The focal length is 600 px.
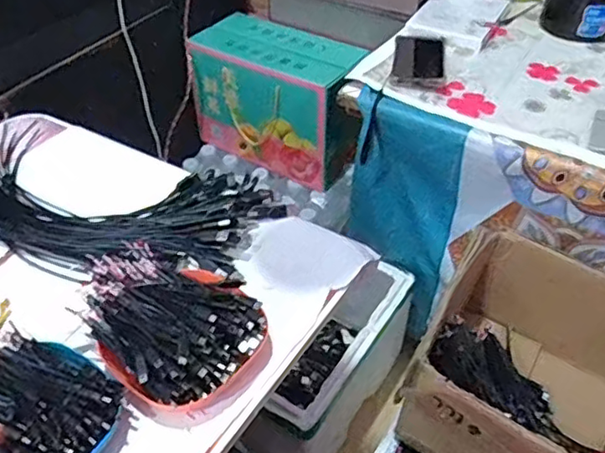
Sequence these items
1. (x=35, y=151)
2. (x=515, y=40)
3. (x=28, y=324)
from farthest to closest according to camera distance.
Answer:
1. (x=515, y=40)
2. (x=35, y=151)
3. (x=28, y=324)

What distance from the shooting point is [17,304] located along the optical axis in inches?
23.96

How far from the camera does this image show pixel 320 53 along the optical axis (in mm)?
1114

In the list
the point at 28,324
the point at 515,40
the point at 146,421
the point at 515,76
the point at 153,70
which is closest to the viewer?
the point at 146,421

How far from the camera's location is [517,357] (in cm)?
89.3

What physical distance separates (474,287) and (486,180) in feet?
0.582

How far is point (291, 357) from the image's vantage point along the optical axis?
53.9 centimetres

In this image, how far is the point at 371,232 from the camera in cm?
102.2

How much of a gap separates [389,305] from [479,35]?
456 millimetres

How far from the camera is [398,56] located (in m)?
0.932

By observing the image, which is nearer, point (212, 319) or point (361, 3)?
point (212, 319)

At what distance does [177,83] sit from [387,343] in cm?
64.2

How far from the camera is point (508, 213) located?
0.848 metres

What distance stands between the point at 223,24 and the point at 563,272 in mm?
758

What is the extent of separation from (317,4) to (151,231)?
0.672 m

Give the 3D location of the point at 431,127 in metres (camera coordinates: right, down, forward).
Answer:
(0.178, -0.137, 0.828)

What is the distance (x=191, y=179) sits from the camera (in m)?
0.729

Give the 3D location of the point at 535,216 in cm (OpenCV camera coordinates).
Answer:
(31.6, -1.3, 81.5)

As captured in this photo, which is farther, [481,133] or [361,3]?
[361,3]

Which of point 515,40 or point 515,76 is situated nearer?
point 515,76

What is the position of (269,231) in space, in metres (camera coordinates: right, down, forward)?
(-0.038, 0.005, 0.677)

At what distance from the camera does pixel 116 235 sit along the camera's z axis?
65.7 cm

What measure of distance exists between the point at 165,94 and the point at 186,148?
126mm
